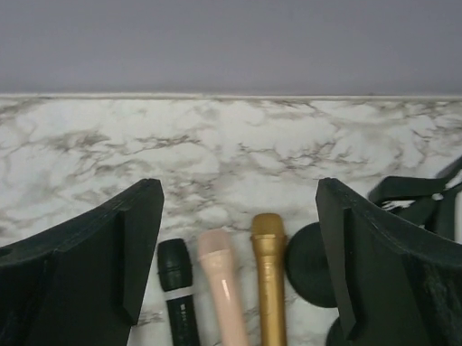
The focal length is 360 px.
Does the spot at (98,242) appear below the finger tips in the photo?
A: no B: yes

B

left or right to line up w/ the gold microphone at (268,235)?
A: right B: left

A

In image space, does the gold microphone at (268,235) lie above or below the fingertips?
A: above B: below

B

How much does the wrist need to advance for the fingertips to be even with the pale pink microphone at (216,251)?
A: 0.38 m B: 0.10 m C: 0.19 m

B

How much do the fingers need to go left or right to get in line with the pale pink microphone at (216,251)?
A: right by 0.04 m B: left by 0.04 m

B

